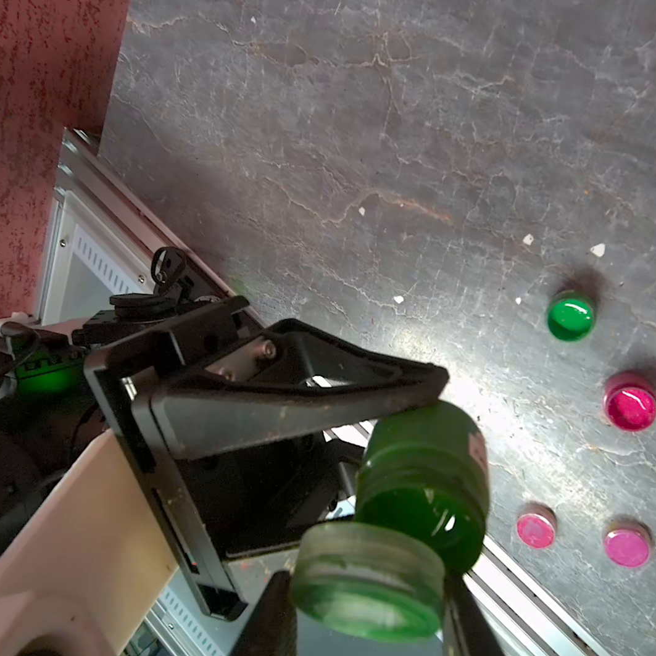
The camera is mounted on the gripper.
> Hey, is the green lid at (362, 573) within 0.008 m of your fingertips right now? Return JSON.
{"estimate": false}
